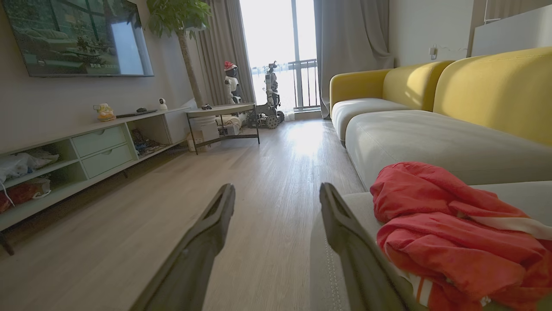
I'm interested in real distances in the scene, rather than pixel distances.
how far away is the spot at [118, 46] from the spot at [175, 106] 0.91 m.
camera to the spot at [432, 80] distance pls 1.50 m.
Distance from camera: which is greater, the spot at [304, 196] or the spot at [157, 151]? The spot at [157, 151].
Nearer to camera: the spot at [84, 46], or the spot at [118, 46]? The spot at [84, 46].
is the camera less than 1.3 m away from the spot at [351, 95] No.
How far is the spot at [175, 106] from me, looking through this camera? 2.82 m.
Calculate the distance from the spot at [84, 46] to the spot at [351, 95]. 2.72 m.
Between the spot at [157, 151] and the spot at [304, 196], what's the distance? 1.53 m.
